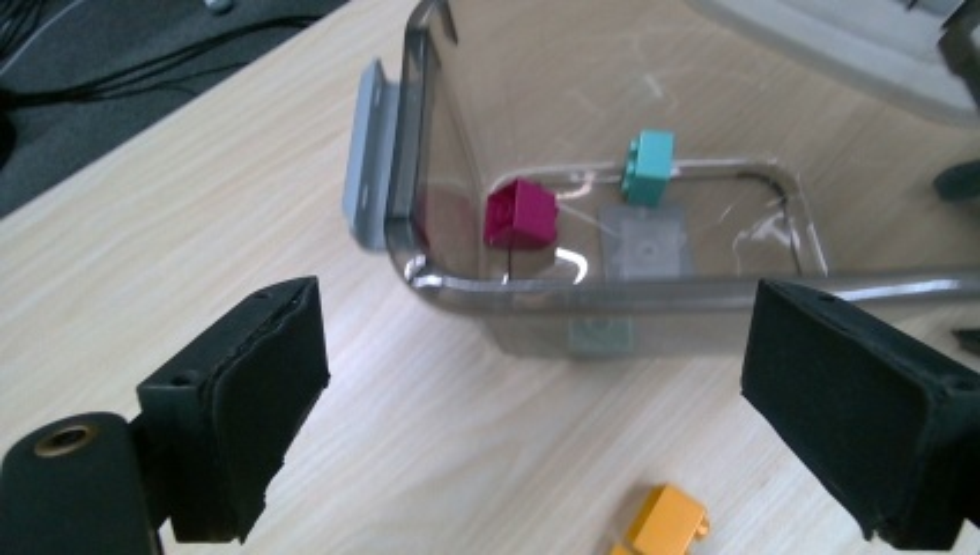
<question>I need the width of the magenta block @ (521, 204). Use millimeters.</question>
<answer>I'd put it at 42 millimeters.</answer>
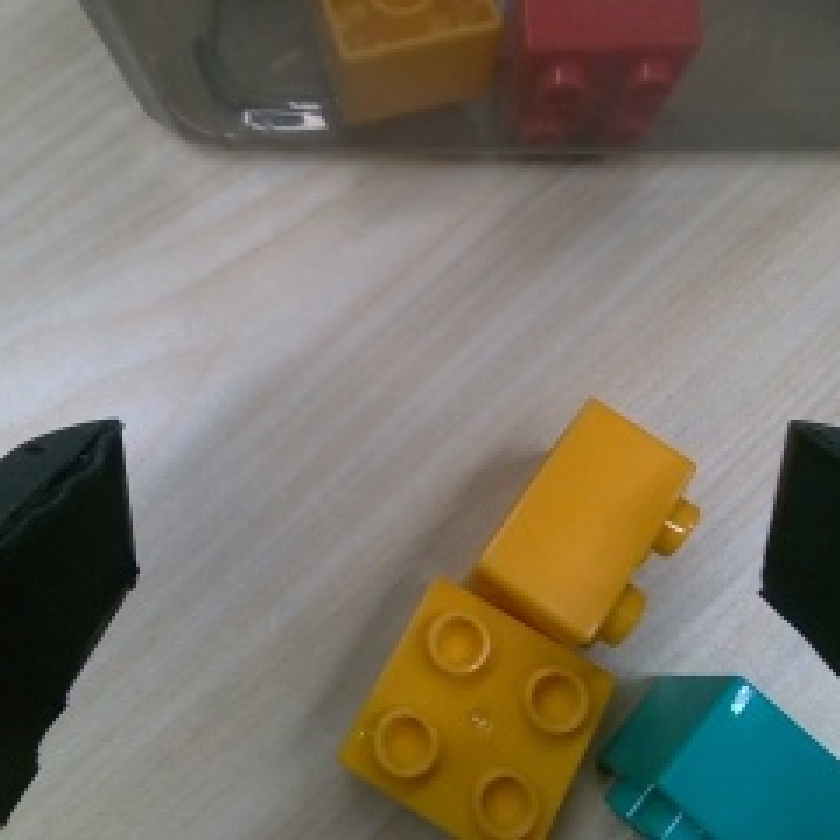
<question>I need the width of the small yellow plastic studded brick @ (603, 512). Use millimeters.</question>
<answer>I'd put it at 19 millimeters.</answer>
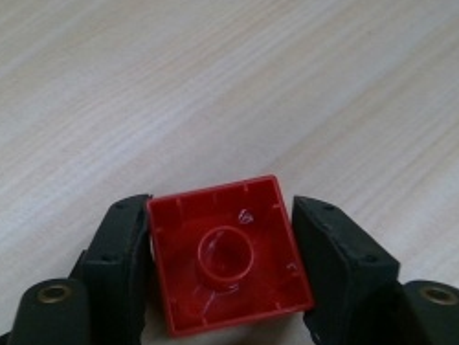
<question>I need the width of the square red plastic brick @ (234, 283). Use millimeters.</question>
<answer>I'd put it at 31 millimeters.</answer>
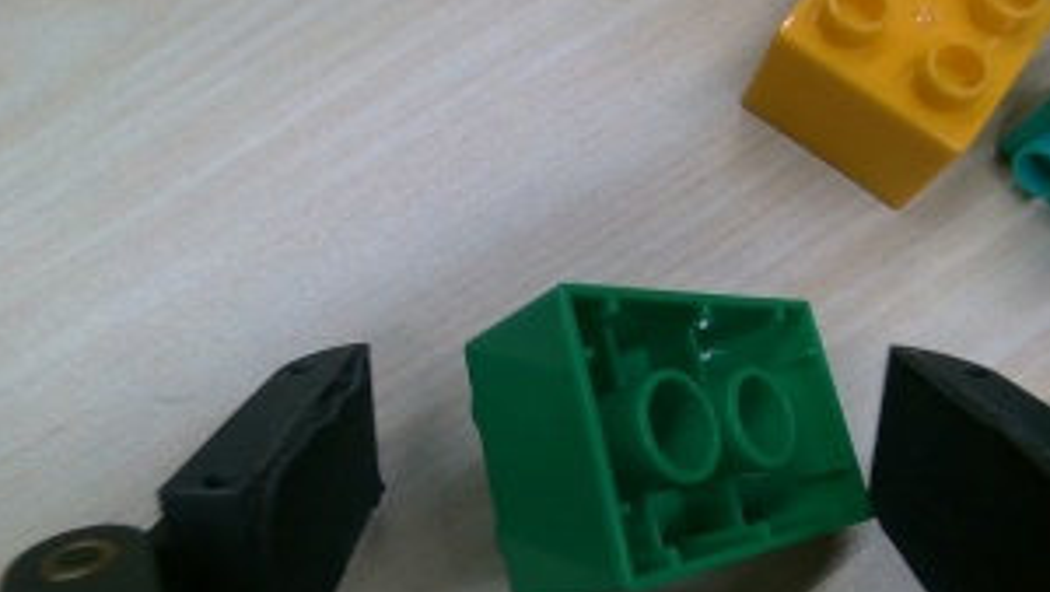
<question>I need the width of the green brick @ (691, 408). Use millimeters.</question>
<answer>I'd put it at 28 millimeters.</answer>
